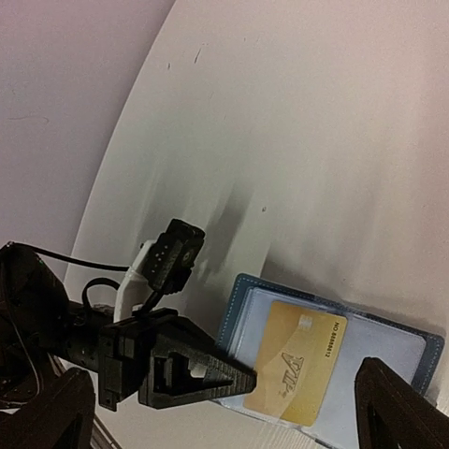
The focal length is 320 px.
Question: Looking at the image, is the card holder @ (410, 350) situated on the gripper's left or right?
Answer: Right.

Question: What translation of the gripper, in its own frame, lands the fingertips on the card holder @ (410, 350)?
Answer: 119 mm to the right / 55 mm down / 52 mm forward.

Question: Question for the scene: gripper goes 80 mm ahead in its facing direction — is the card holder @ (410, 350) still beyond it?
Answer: No.

